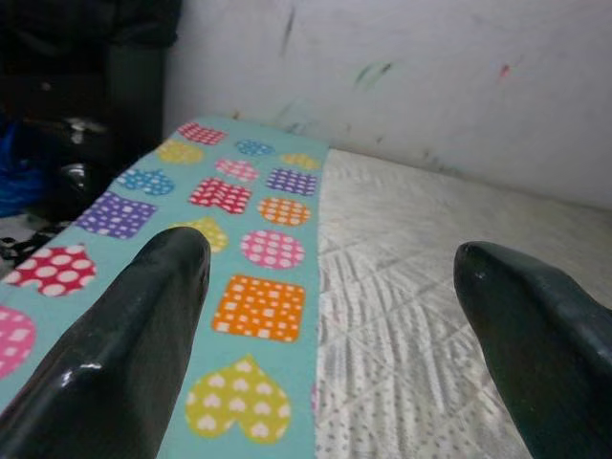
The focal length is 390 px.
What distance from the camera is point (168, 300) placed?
0.073 m

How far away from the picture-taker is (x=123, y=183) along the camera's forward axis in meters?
0.861

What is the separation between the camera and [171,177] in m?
0.930

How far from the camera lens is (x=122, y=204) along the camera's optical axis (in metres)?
0.801

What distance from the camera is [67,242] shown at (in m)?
0.664

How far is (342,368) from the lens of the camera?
56.0 cm

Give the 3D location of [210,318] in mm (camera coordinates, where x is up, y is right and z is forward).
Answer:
(-136, -151, 587)

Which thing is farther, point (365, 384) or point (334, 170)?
point (334, 170)

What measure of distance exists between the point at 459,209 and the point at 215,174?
722mm

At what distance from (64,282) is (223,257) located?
0.254m

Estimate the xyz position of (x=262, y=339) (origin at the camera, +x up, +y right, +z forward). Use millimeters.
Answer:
(-163, -71, 573)

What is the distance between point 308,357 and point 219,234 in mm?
333

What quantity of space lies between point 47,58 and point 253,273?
31.99 inches

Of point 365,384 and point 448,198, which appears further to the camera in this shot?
point 448,198

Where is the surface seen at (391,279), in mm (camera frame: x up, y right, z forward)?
(-101, 163, 779)

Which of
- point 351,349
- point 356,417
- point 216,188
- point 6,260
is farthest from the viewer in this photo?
point 6,260

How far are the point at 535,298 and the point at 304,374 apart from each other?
0.505 m

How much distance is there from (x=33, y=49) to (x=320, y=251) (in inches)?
34.08

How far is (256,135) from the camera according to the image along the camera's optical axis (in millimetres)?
1296

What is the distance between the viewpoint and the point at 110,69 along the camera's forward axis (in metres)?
0.992

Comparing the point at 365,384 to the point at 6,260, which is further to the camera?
the point at 6,260

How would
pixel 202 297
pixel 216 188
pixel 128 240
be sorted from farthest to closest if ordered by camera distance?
pixel 216 188 → pixel 128 240 → pixel 202 297

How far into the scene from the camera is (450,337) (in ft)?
2.195
